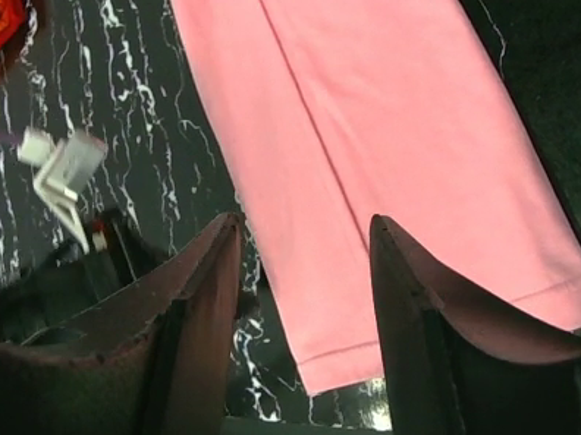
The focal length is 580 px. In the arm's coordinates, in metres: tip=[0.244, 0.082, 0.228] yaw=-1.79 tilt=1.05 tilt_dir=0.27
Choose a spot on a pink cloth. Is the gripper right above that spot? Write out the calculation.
Pink cloth: pixel (357, 103)
Where the gripper would land: (554, 184)
Error right in the picture ≈ -0.126 m
Error up in the picture ≈ 0.052 m
Picture right, in the arm's axes = (cos(yaw), sin(yaw)) = (cos(-1.79), sin(-1.79)) = (-0.217, -0.976)
Picture up, in the arm's axes = (-sin(yaw), cos(yaw)) = (0.976, -0.217)
Move = error right · picture right + error up · picture up = -0.126 · (-0.217, -0.976) + 0.052 · (0.976, -0.217) = (0.078, 0.112) m
Goal = tip + move = (0.244, 0.082) + (0.078, 0.112) = (0.322, 0.194) m
Length of the move = √(0.078² + 0.112²) = 0.136 m
Lined up (within 0.02 m)? 0.136 ≥ 0.02, so no
